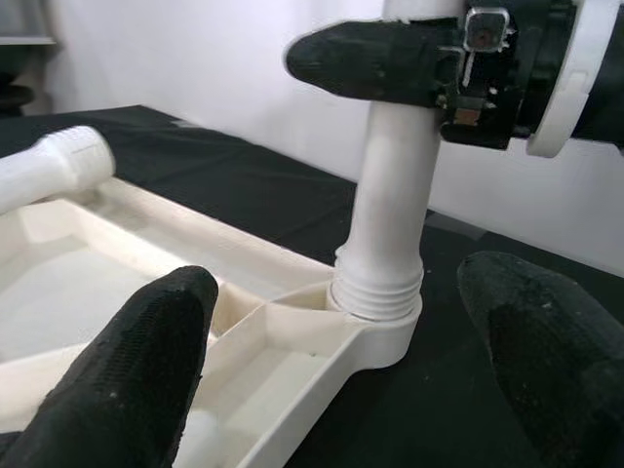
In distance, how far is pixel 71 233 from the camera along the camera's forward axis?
1.107ft

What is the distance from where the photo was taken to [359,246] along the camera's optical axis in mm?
234

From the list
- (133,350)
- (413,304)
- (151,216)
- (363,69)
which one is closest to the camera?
(133,350)

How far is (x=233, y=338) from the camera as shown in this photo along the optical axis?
0.730 ft

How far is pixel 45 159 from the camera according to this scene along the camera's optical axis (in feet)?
1.098

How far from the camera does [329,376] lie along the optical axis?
21.2 centimetres

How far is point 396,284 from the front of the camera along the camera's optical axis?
0.235m

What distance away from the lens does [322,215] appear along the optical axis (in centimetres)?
44.7

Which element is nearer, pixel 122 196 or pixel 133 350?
pixel 133 350

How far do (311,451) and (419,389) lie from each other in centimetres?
8.0

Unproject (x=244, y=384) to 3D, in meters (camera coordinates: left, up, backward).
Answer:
(0.040, -0.084, -0.224)

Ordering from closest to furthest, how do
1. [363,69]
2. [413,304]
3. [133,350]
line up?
[133,350] → [363,69] → [413,304]

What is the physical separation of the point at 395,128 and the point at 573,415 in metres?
0.151

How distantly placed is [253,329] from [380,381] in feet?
0.281

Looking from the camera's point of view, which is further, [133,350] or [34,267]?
[34,267]

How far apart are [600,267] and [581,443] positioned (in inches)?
16.36

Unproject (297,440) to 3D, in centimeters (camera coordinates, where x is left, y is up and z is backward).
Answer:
(0.8, -9.9, -19.4)

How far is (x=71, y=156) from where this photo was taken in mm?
347

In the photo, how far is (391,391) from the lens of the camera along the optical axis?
0.242 m

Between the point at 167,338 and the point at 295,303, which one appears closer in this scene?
the point at 167,338

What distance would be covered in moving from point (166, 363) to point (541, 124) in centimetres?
15.2

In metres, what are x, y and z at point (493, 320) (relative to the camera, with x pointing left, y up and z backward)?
(-0.037, -0.017, -0.082)

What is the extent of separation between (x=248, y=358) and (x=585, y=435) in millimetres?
198
